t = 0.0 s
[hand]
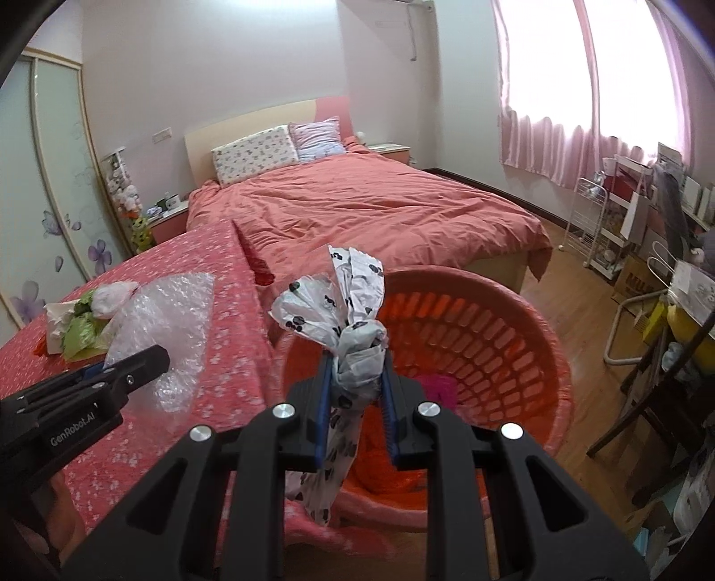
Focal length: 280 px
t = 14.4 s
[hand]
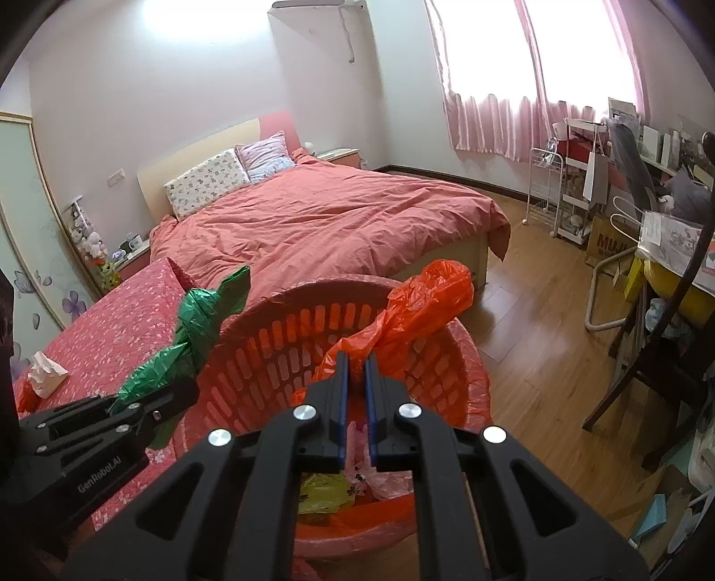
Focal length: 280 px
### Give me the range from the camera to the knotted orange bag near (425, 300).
125 mm

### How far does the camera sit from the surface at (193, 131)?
1754 mm

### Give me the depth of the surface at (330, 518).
177 mm

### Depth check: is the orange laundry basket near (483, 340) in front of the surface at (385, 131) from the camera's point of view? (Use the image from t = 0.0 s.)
yep

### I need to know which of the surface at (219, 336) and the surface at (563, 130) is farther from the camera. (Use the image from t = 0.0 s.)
the surface at (563, 130)

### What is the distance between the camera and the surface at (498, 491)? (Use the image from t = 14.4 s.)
44 mm

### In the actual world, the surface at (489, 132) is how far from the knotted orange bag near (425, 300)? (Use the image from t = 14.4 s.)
2356 mm

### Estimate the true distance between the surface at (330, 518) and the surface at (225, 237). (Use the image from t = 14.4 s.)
1271 mm

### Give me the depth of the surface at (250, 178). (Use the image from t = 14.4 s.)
1987 mm

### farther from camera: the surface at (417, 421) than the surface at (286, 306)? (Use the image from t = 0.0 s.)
nope

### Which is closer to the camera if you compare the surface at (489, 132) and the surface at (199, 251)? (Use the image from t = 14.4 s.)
the surface at (199, 251)

